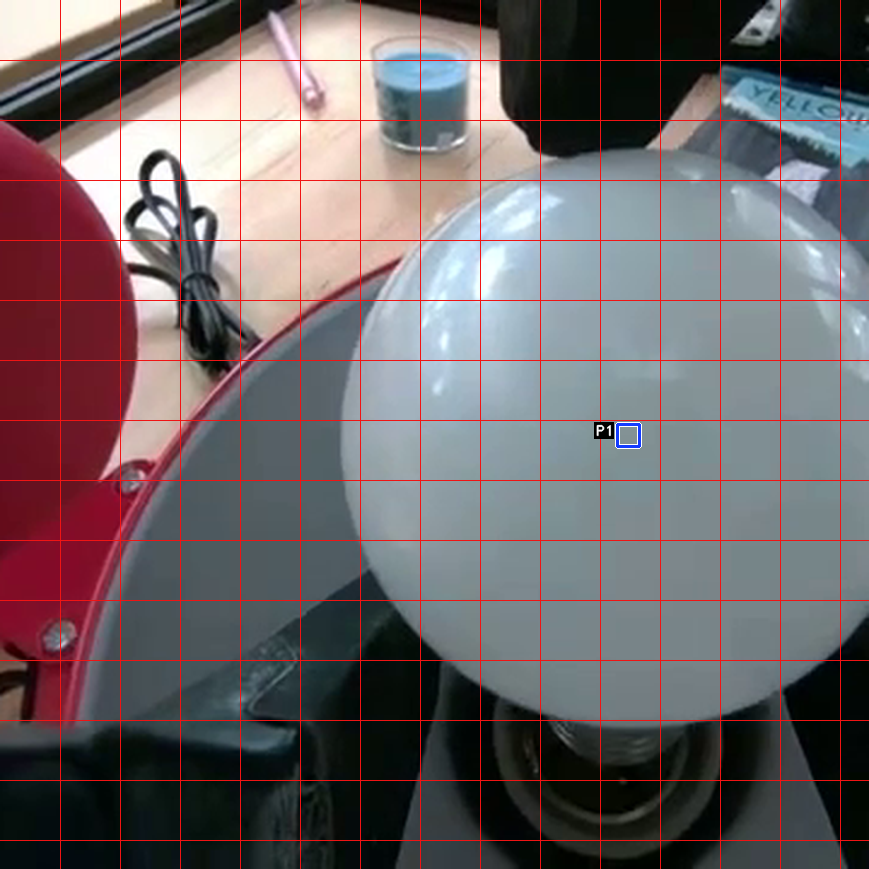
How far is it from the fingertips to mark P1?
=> From the fingertips, the distance to mark P1 comes to 48mm.
